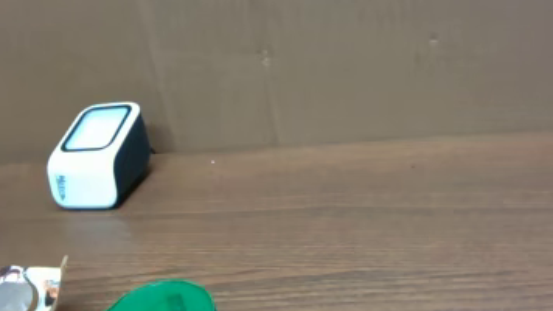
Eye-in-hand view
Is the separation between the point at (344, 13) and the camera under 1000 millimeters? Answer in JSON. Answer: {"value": true}
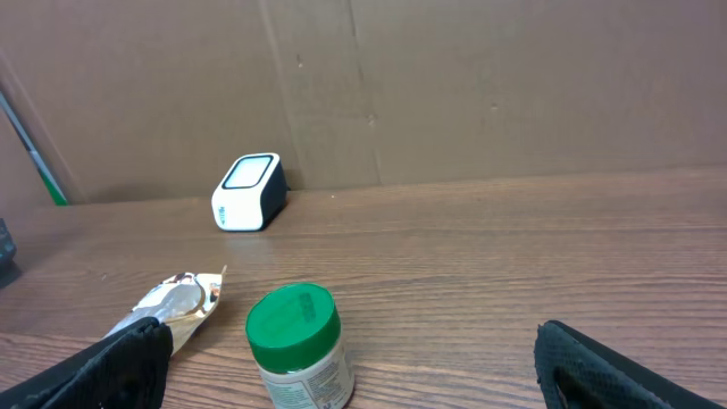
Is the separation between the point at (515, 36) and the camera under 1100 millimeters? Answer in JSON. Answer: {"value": true}
